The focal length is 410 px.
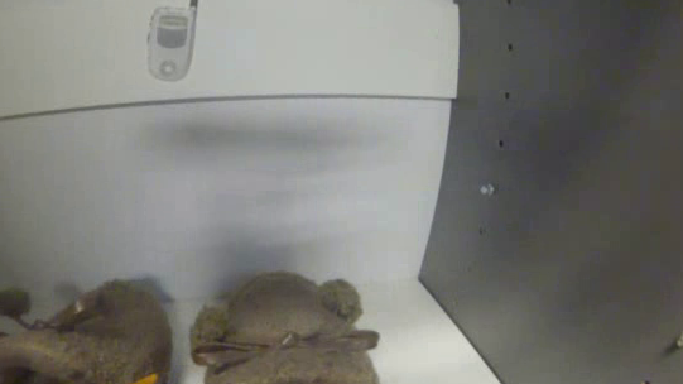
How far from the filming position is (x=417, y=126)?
26.6cm

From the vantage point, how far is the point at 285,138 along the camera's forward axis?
0.241 meters

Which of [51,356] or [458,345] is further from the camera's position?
[458,345]

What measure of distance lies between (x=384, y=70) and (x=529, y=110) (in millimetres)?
91

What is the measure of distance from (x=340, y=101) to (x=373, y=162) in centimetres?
5.0

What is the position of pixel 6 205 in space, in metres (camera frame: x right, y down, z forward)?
(-0.207, 0.007, 0.198)

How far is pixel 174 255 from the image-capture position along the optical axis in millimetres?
251

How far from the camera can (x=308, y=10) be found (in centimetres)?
21.4

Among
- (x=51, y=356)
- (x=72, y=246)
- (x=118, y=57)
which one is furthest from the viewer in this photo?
(x=72, y=246)

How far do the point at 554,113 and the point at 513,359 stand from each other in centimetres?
15.2

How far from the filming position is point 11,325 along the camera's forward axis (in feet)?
0.686

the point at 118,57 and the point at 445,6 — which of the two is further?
the point at 445,6

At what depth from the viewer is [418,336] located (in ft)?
0.854

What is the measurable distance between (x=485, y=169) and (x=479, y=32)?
0.095 m

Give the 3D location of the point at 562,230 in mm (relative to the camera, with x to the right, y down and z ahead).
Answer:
(111, 19, 183)

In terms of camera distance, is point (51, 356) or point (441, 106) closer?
point (51, 356)

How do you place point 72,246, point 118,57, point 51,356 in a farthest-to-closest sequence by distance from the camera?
1. point 72,246
2. point 118,57
3. point 51,356

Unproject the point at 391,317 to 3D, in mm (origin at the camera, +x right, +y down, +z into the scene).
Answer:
(39, 98, 278)

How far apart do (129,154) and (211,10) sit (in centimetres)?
10.6

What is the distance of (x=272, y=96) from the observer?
22.8cm

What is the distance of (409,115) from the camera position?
0.854 ft

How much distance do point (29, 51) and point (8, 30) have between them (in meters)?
0.021

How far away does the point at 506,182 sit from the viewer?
8.83 inches
